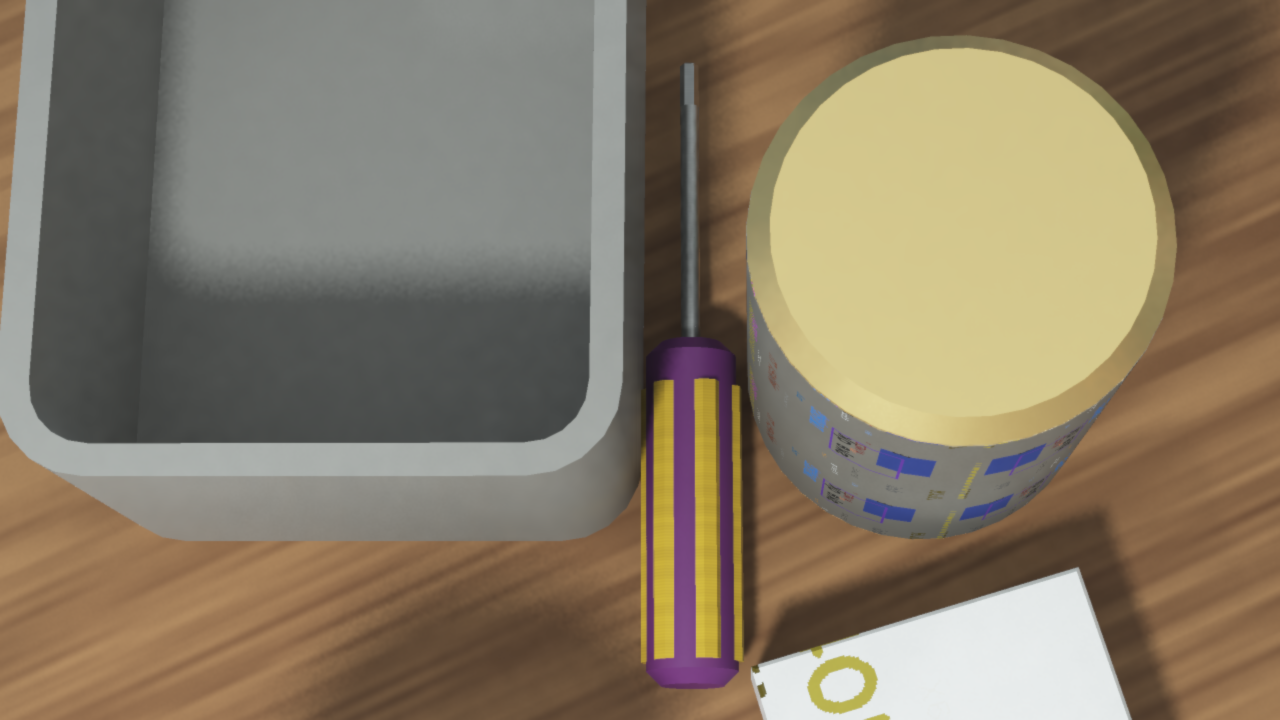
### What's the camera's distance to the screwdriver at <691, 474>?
approximately 0.46 meters

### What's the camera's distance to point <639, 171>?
approximately 0.48 meters

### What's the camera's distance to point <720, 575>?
approximately 0.46 meters

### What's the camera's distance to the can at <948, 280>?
approximately 0.38 meters

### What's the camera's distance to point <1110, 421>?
approximately 0.48 meters

